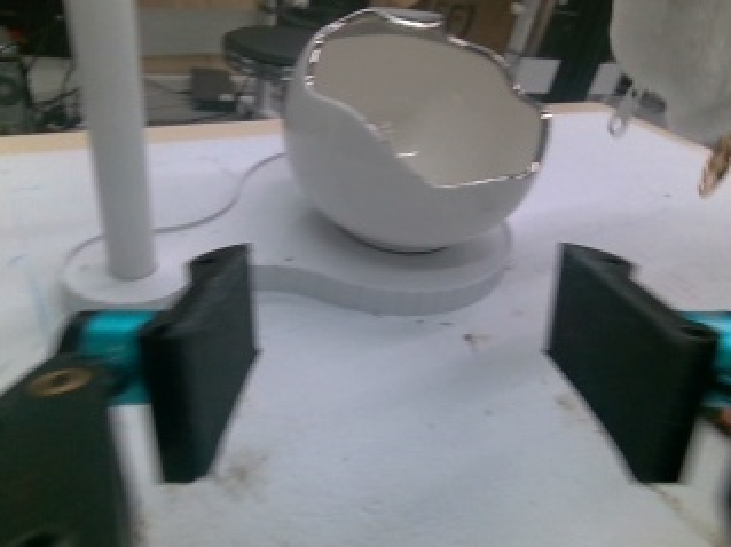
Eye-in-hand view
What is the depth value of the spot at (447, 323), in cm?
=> About 25.1 cm.
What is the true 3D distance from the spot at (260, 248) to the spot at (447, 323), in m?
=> About 0.102 m.
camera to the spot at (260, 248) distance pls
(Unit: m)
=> About 0.252 m.
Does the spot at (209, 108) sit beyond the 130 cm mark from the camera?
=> Yes.
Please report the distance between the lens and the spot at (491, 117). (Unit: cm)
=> About 28.5 cm.
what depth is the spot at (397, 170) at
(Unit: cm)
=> About 21.3 cm.
